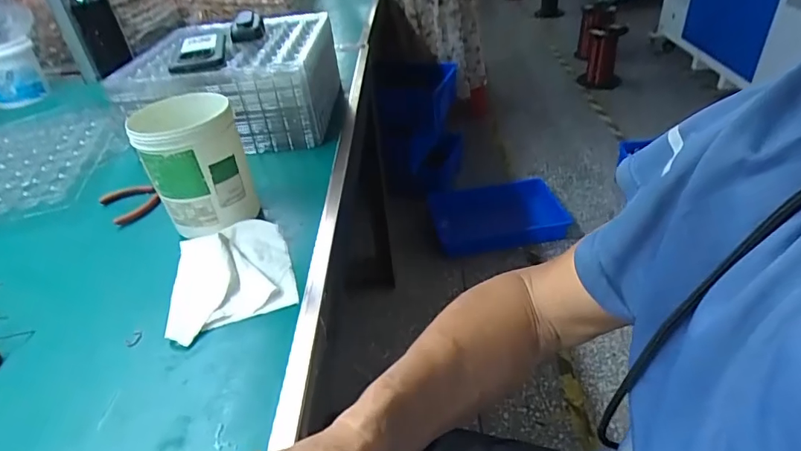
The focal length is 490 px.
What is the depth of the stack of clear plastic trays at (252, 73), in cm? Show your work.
Edge pixels: (106, 94), (339, 70)
Actual size ≈ 38.9 cm
Size in the image = √((339 - 106)² + (94 - 70)²) = 234 px
Distance = focal length · actual size / size in the image = 490 · 38.9 / 234 = 81.5 cm
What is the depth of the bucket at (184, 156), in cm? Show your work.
Edge pixels: (171, 97), (216, 232)
Actual size ≈ 16.3 cm
Size in the image = √((216 - 171)² + (232 - 97)²) = 142 px
Distance = focal length · actual size / size in the image = 490 · 16.3 / 142 = 56.2 cm
